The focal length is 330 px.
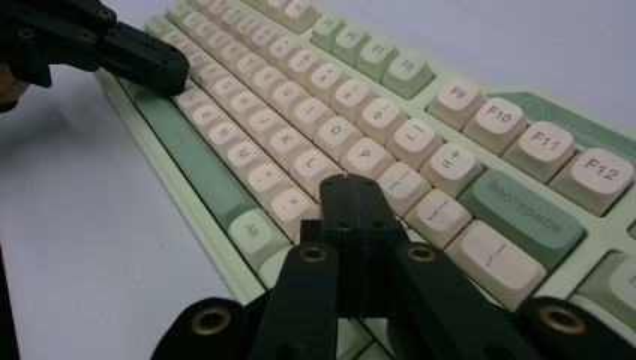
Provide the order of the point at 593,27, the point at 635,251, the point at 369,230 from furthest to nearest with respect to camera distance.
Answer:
the point at 593,27, the point at 635,251, the point at 369,230

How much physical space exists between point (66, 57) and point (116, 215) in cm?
8.5

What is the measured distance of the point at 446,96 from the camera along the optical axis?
139 mm

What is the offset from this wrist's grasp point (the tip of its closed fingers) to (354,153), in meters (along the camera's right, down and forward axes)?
(0.007, -0.018, 0.027)

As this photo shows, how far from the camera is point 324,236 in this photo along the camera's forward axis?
0.075m

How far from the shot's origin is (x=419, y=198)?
12.4cm

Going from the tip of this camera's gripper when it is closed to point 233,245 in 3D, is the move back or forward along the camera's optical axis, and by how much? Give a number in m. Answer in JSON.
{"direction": "forward", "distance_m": 0.023}

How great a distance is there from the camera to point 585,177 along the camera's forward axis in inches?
4.29

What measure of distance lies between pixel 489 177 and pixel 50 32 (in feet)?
0.663

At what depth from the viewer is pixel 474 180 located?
0.124 m

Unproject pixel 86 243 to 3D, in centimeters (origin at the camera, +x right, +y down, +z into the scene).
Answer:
(-12.7, 3.5, 17.8)

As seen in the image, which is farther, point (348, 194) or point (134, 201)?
point (134, 201)

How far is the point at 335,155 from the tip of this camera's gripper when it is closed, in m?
0.037

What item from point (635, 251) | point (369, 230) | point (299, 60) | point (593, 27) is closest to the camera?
point (369, 230)

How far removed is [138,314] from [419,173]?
0.464 ft

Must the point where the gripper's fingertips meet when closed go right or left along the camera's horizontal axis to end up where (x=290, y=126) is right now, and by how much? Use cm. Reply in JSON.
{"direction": "left", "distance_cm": 2.2}

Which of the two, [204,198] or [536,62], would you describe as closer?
[204,198]

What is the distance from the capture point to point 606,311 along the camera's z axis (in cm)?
9.4

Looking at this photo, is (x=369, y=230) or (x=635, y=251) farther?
(x=635, y=251)

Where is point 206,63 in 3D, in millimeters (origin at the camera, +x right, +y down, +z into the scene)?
(-67, -70, 196)

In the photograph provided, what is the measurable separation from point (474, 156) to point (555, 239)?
0.038 meters

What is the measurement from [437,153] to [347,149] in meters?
0.038

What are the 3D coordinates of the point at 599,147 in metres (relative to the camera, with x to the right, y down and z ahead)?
(0.105, -0.012, 0.121)

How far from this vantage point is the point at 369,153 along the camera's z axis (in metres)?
0.137

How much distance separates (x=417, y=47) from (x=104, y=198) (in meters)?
0.218

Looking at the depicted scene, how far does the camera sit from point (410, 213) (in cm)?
12.3

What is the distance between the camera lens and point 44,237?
18.5 cm
